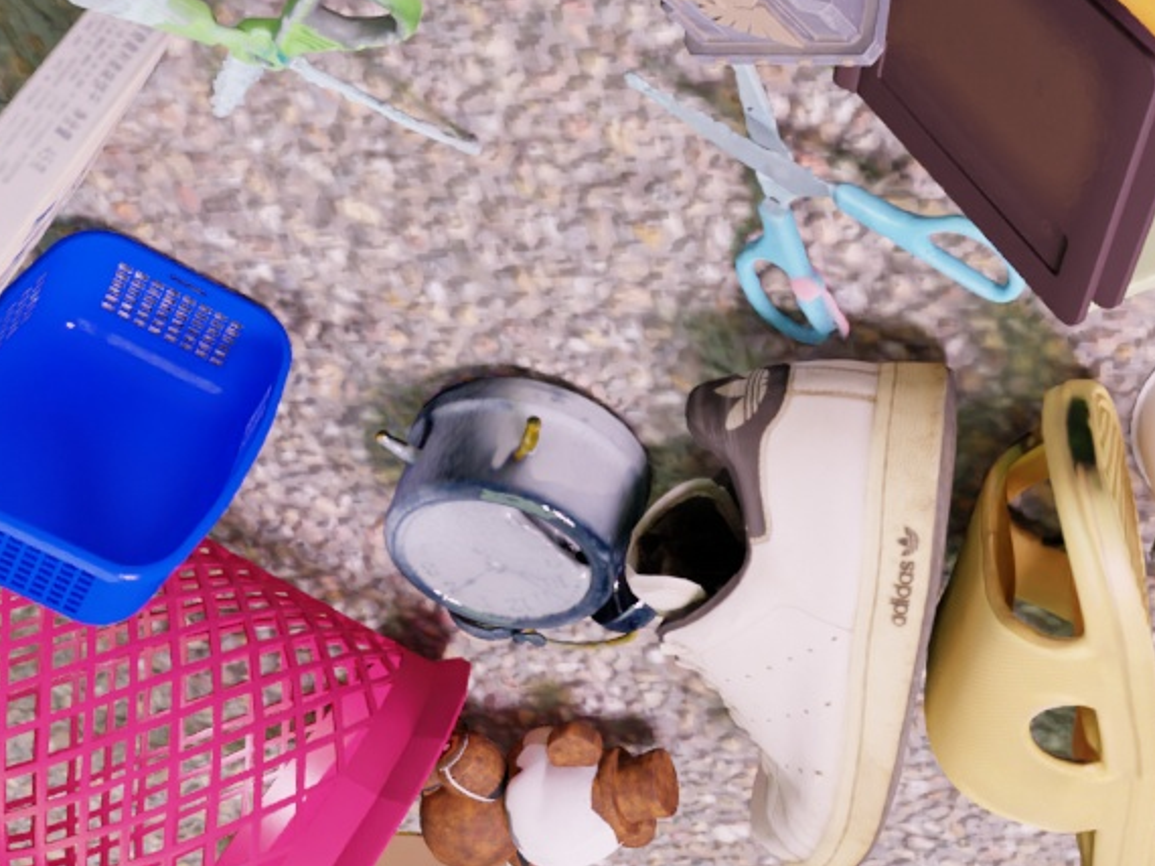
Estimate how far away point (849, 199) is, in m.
0.541
